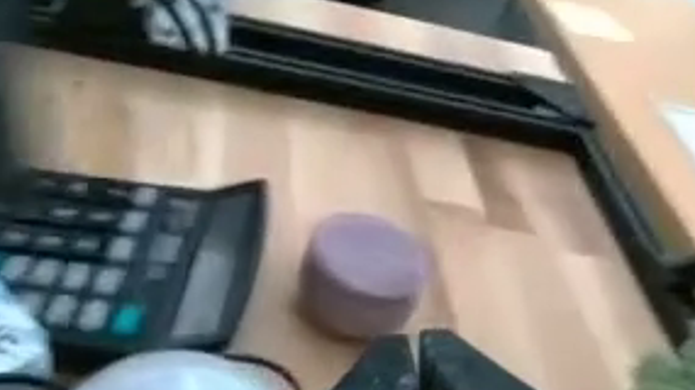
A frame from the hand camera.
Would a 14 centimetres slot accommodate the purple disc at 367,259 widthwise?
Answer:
Yes
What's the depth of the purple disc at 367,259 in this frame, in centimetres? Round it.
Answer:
The z-distance from the camera to the purple disc at 367,259 is 39 centimetres.
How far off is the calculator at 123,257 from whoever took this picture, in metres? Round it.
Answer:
Measured from the camera, the calculator at 123,257 is 0.36 metres away.
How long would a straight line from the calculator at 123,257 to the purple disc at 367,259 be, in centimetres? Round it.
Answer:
The distance of the calculator at 123,257 from the purple disc at 367,259 is about 12 centimetres.
